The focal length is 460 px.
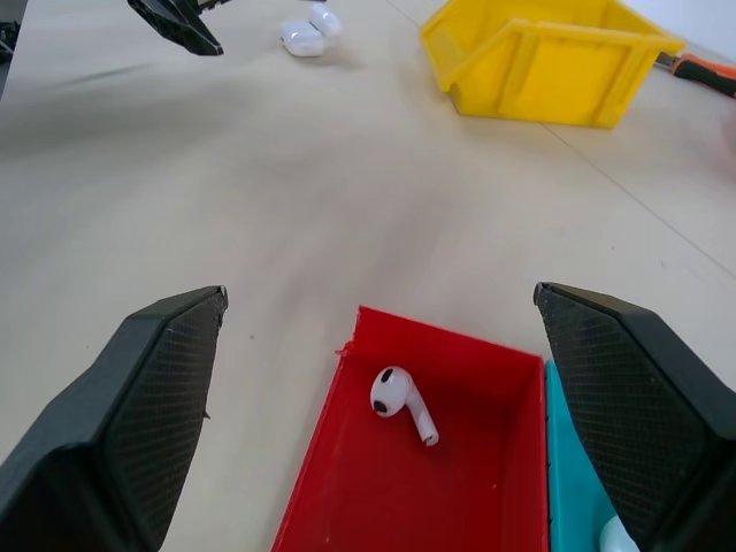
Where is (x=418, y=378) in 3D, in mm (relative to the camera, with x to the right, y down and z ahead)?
(26, 48, 213)

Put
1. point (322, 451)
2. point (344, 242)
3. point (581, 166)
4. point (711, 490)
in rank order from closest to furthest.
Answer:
point (711, 490) → point (322, 451) → point (344, 242) → point (581, 166)

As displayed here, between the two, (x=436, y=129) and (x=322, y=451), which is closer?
(x=322, y=451)

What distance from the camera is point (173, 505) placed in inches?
2.81

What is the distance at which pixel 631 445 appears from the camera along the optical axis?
69 mm

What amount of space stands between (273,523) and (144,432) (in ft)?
0.428

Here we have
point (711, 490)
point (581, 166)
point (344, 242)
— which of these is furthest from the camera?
point (581, 166)

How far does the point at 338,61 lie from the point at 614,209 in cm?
28.9

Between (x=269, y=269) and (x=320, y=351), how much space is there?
5.7 centimetres

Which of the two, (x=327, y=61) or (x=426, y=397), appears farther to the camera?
(x=327, y=61)

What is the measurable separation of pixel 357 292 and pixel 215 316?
14.9cm

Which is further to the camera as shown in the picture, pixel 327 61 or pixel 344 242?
pixel 327 61

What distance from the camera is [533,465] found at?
0.166 m

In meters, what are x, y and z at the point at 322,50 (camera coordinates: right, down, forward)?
(-0.037, -0.218, 0.434)

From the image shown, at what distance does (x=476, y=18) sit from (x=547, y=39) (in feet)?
0.387

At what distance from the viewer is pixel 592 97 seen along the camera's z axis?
39.1 centimetres

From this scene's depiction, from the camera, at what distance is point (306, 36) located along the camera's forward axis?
1.387ft

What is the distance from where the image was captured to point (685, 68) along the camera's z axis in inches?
22.31

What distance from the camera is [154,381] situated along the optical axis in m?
0.066

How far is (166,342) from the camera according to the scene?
0.071 m

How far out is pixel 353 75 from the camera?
0.428 metres

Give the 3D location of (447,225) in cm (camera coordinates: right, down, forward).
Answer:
(5.6, -3.3, 29.5)

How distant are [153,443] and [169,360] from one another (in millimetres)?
13
